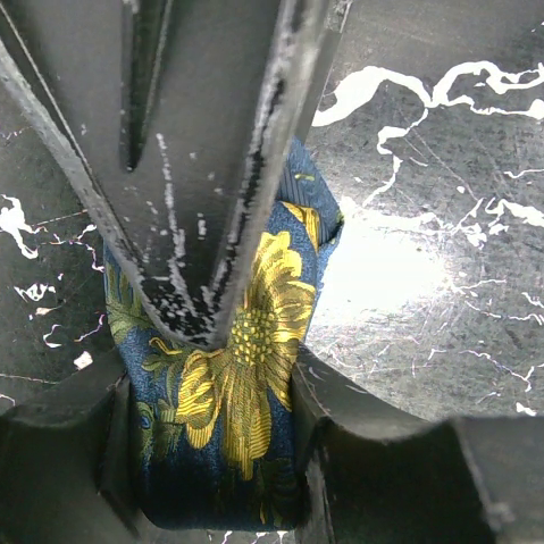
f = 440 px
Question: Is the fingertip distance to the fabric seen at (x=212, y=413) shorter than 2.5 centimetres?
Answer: No

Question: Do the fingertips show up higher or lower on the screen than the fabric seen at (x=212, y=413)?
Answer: Higher

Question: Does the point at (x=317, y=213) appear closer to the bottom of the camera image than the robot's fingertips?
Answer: No

